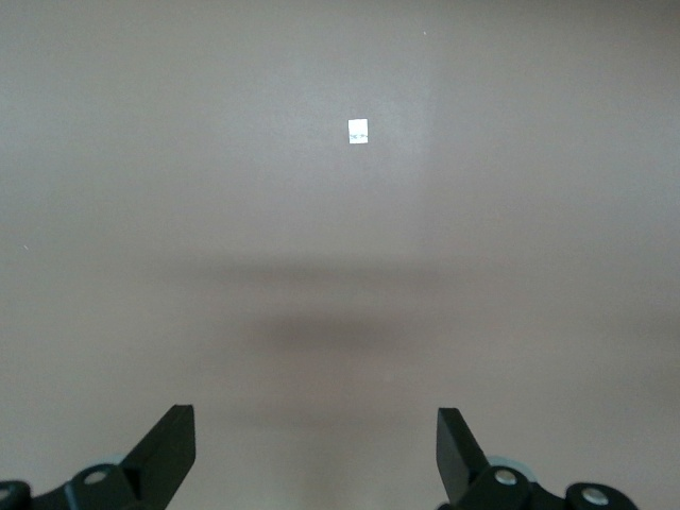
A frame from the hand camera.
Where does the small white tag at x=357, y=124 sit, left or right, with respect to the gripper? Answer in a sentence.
To center on the small white tag at x=357, y=124, the arm must translate right.
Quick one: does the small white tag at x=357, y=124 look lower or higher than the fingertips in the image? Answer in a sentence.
In the image, the small white tag at x=357, y=124 appears higher than the fingertips.
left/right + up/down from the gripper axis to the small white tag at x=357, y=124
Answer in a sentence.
To center the small white tag at x=357, y=124 on the tool axis, the gripper moves 0.028 meters to the right and 0.202 meters up.
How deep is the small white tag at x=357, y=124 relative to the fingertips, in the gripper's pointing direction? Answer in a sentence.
The gripper's remaining advance to be level with the small white tag at x=357, y=124 is 0.382 meters.
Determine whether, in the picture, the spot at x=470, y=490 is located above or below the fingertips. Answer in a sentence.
The spot at x=470, y=490 appears below the fingertips in the picture.
